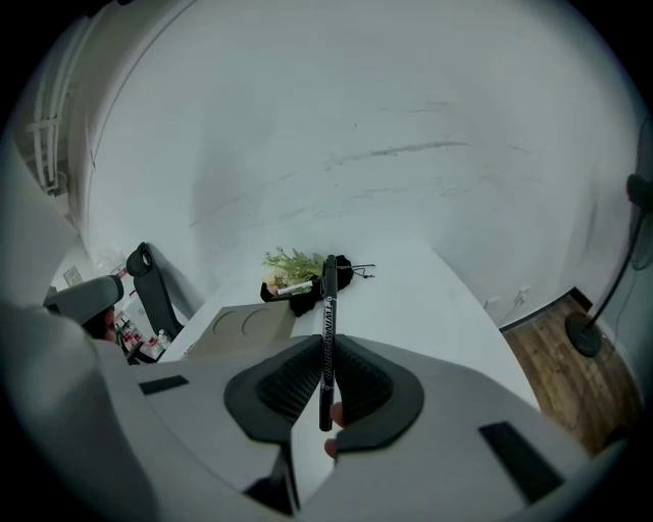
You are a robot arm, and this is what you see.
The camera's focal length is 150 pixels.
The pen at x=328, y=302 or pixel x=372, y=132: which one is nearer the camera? the pen at x=328, y=302
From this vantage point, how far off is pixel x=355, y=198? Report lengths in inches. 16 inches
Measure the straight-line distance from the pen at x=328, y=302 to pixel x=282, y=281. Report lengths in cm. 33 centimeters
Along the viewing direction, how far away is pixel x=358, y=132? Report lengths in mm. 328 millimeters
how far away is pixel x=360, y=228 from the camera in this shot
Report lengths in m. 0.46 meters
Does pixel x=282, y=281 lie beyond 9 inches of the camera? yes
